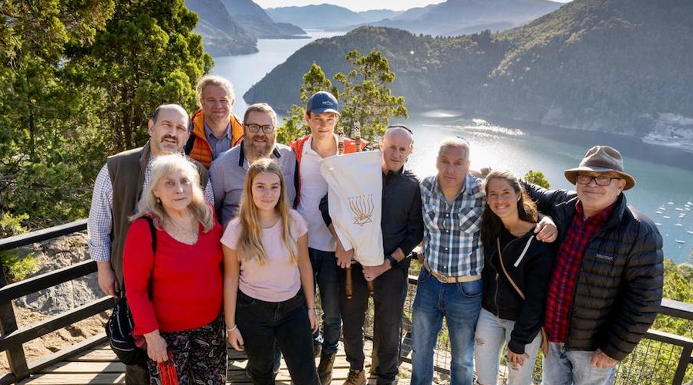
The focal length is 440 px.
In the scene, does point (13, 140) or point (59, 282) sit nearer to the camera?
point (59, 282)

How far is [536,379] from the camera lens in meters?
6.79

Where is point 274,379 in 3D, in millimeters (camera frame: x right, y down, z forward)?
(-413, 1068, 2523)

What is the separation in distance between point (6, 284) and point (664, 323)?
73.9ft

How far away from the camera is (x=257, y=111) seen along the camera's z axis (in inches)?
102

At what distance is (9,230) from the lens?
7.53 metres

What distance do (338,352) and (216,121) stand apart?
1.96 metres

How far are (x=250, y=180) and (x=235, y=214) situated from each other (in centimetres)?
43

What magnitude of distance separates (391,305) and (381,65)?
21200 millimetres

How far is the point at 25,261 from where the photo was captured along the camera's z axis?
594cm

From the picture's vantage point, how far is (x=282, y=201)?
7.55 feet

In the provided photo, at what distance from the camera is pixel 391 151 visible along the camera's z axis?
2.47m

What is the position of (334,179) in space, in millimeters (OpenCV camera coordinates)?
(-68, -74, 2477)

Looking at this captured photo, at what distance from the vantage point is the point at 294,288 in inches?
93.8

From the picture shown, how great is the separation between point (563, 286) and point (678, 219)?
8200 centimetres

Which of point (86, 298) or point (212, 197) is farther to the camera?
point (86, 298)

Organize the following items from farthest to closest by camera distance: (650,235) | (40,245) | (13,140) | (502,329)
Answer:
(13,140) > (40,245) > (502,329) > (650,235)

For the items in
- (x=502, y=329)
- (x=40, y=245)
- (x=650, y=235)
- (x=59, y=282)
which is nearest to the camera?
(x=650, y=235)

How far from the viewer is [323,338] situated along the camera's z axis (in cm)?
303

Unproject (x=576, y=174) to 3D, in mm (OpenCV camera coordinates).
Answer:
(1127, -86, 2110)

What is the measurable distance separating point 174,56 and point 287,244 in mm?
11517

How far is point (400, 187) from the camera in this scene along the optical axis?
2.52 metres

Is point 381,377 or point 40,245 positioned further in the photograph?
point 40,245
